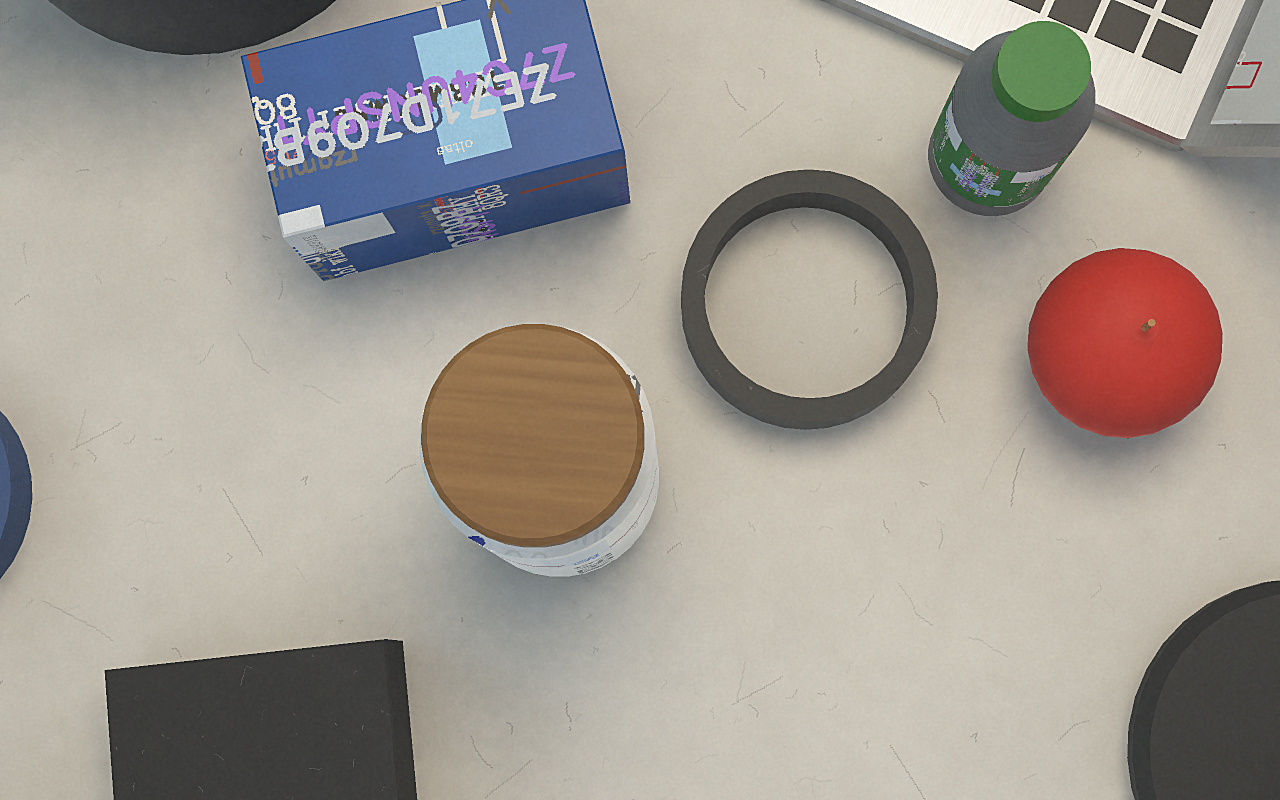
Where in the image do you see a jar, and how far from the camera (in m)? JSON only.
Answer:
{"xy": [541, 449], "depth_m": 0.585}

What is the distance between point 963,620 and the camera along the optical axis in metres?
0.717

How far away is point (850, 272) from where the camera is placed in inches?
28.97

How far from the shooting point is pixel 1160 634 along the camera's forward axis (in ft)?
2.347

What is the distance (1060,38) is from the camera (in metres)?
0.632

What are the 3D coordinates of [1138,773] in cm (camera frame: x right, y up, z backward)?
(17.7, -13.2, -69.5)

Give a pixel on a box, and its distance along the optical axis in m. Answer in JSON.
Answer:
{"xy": [436, 131], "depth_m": 0.667}

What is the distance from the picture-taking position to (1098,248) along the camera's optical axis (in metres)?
0.735

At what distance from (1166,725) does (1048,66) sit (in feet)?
0.779

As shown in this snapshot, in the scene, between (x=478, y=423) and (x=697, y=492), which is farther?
(x=697, y=492)

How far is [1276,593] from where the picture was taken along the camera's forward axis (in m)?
0.699

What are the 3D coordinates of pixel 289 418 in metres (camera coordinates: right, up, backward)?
(-0.131, -0.007, -0.733)

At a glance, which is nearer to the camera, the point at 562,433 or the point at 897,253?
the point at 562,433

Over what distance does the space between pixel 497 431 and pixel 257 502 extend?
0.176m

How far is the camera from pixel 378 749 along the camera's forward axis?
67.2cm

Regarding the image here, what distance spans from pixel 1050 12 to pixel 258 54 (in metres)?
0.293

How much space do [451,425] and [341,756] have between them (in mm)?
150

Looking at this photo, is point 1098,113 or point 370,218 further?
point 1098,113

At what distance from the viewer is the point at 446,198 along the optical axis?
2.191 ft
